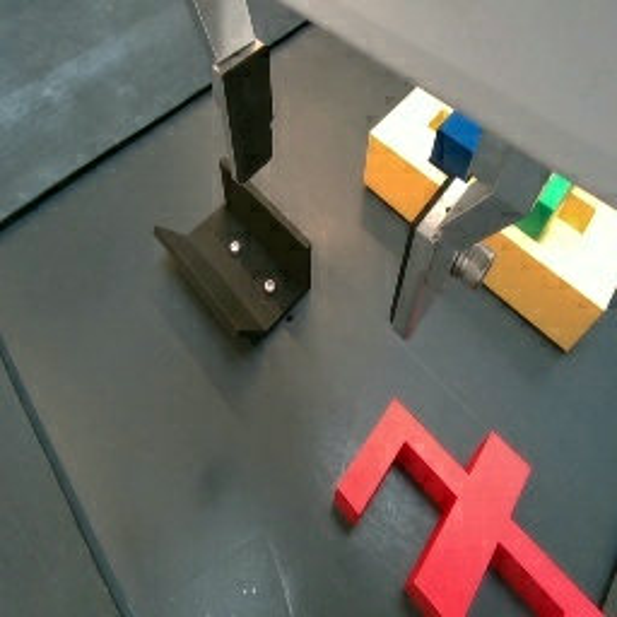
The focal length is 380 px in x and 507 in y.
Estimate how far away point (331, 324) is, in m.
0.342
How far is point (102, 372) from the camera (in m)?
0.321
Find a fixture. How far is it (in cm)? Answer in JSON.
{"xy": [244, 263], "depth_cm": 36.3}
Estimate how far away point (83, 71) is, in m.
0.417
